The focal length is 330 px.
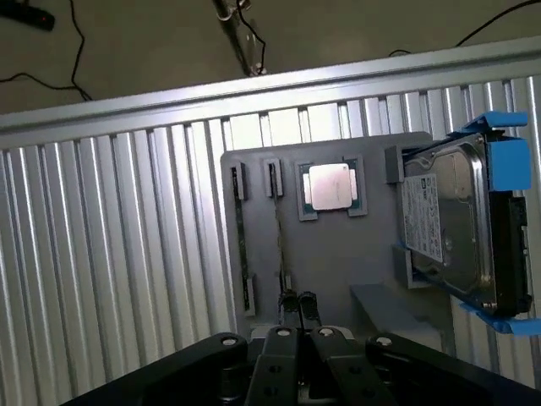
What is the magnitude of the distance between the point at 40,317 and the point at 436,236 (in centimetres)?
39.3

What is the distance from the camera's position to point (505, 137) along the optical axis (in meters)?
0.174

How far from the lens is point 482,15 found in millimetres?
1133

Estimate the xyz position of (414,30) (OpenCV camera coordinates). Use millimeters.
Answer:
(504, -615, 1146)

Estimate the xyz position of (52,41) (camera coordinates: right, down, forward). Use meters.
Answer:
(-0.804, -0.611, 1.219)

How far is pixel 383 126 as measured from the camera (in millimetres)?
328

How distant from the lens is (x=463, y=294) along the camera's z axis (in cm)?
20.1

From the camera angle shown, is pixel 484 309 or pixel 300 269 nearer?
pixel 484 309

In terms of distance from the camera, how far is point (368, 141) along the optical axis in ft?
1.051

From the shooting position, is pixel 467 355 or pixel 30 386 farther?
pixel 30 386

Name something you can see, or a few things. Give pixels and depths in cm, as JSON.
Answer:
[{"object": "hard drive", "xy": [456, 223], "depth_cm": 19.9}, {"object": "processor chip", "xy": [331, 188], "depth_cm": 30.9}]

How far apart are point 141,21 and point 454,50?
3.953 ft

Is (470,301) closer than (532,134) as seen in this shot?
Yes

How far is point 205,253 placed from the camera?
34.2 centimetres

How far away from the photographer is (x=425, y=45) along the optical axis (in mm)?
1143

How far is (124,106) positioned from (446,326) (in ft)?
1.288

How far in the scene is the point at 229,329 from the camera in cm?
34.0

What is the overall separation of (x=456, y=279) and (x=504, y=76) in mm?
232
